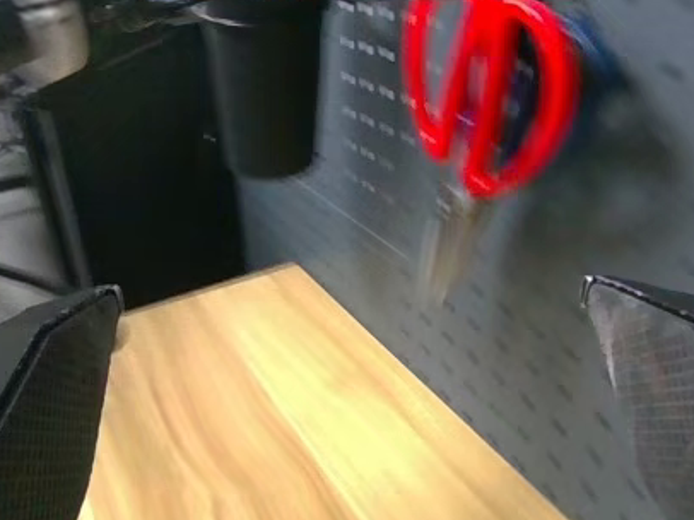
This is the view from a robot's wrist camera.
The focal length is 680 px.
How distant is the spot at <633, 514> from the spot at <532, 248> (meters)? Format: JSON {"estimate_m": 0.139}
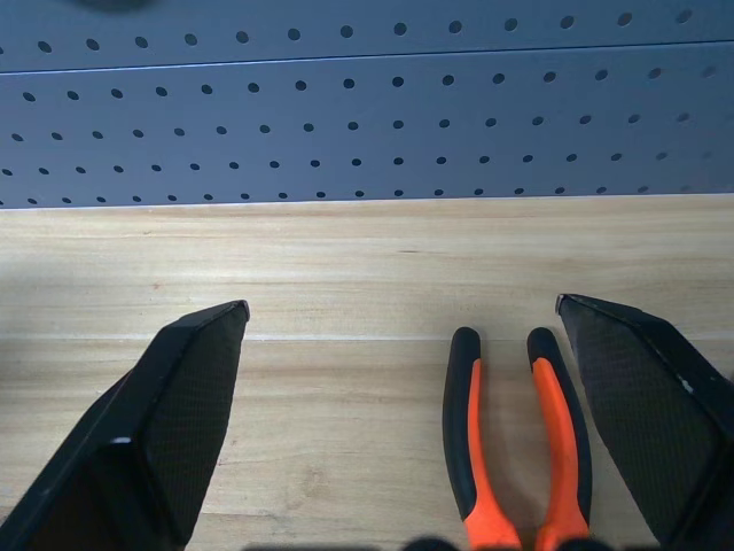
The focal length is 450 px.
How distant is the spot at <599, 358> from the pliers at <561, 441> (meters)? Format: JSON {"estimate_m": 0.098}
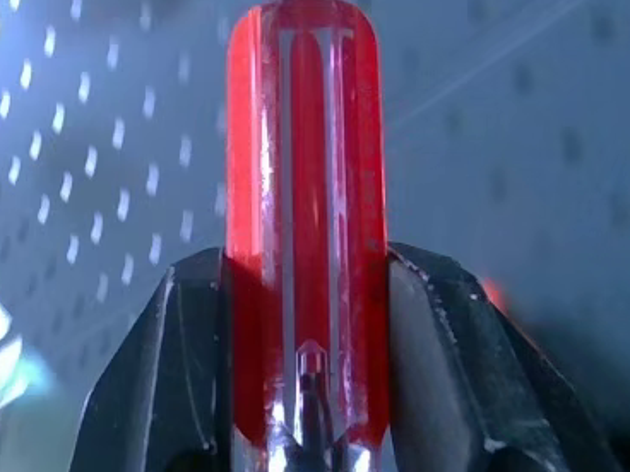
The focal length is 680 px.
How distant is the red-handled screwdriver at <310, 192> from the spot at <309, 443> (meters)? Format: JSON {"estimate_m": 0.035}
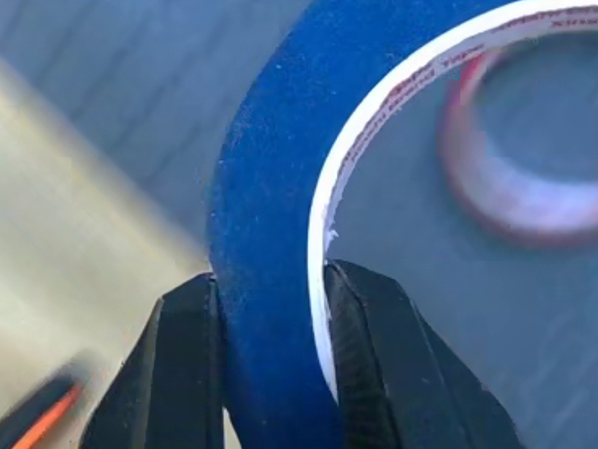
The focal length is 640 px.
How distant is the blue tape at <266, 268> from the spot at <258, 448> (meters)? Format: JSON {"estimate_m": 0.025}
